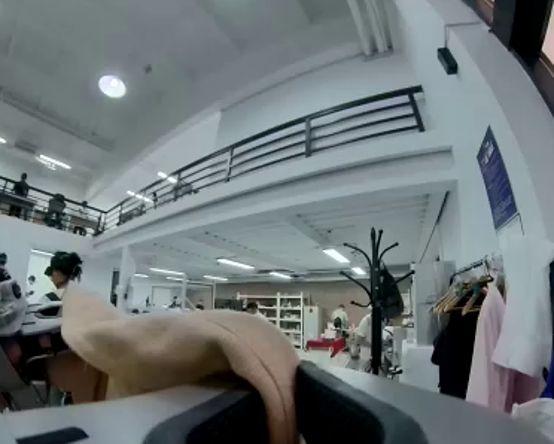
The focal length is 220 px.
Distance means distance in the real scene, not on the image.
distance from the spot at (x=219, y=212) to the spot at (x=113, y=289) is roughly 4.59 m
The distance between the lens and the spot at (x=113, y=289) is 5.13 m.
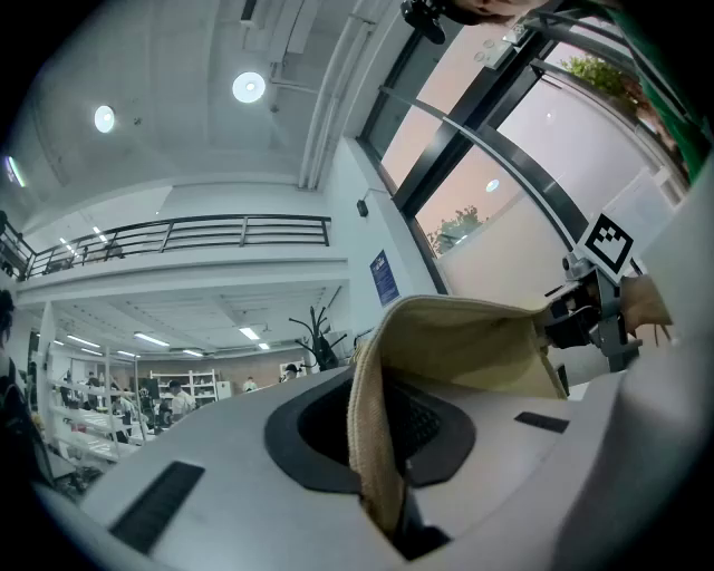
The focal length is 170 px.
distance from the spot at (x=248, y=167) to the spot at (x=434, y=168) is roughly 3.45 m
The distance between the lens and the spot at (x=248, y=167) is 2.58 m.
